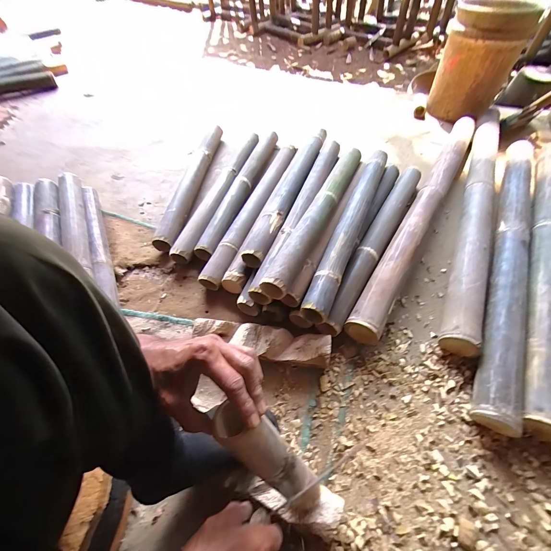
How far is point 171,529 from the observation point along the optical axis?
44.3cm

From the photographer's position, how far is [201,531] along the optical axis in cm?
29.3

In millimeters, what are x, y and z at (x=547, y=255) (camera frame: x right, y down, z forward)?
(671, -49, 670)

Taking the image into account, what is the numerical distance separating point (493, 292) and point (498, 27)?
1.000 metres

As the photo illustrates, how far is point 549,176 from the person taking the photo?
848 mm

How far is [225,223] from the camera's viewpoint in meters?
0.808

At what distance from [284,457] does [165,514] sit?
285 millimetres

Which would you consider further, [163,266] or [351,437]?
[163,266]

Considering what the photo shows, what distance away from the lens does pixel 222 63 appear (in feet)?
6.559

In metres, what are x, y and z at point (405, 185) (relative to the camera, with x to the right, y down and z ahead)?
(0.411, -0.284, 0.856)

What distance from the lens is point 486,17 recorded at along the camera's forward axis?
936 mm

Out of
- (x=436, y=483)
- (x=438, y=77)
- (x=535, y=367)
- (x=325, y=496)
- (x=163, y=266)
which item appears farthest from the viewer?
(x=438, y=77)

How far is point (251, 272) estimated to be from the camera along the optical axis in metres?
0.687

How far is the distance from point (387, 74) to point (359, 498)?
258.2 centimetres

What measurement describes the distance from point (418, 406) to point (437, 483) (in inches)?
4.83

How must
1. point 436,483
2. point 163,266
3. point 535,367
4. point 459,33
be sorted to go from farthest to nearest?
1. point 459,33
2. point 163,266
3. point 535,367
4. point 436,483

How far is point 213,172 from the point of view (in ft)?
3.345

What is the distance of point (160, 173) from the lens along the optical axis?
1.008 meters

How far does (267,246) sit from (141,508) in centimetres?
55.9

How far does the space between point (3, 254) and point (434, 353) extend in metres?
0.705

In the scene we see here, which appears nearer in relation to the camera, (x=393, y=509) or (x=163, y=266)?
(x=393, y=509)

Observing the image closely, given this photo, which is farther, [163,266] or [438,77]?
[438,77]

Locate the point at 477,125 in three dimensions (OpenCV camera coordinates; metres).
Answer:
(0.804, -0.596, 1.079)
